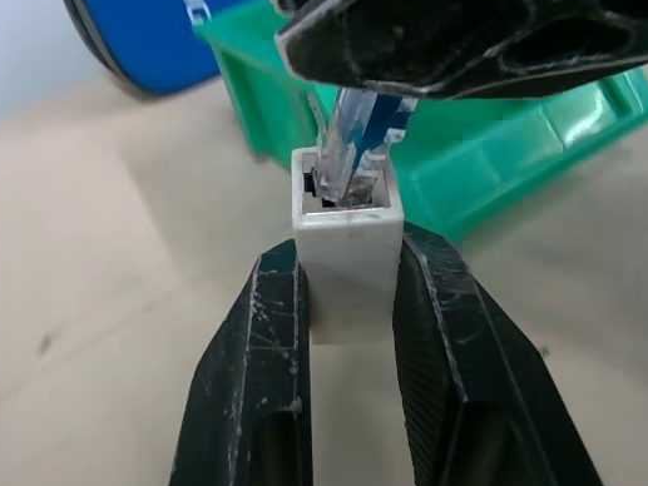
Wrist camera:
Query: closer one? the point at (364, 297) / the point at (233, 347)
Result: The point at (233, 347)
Query: Tell me the distance between the camera and the white coupler at (349, 248). Give it in centimetres. Round it.
Result: 8 cm
Query: I'd like the distance from the camera to the point at (250, 278). Give it in centimetres. Round it.
Result: 8 cm
Query: Distance of the point at (192, 241) relative to the white coupler at (349, 248), in centimetres? Round it.
Result: 18 cm
Query: Depth estimate for the point at (347, 262), please. Give it in centimetres. Round it.
Result: 8 cm
Query: Depth of the point at (325, 317) from the viewer, in centimetres? Round it.
Result: 9 cm
Query: What's the straight distance from the point at (257, 307) over to the point at (347, 262), in centimetres? Round it.
Result: 2 cm
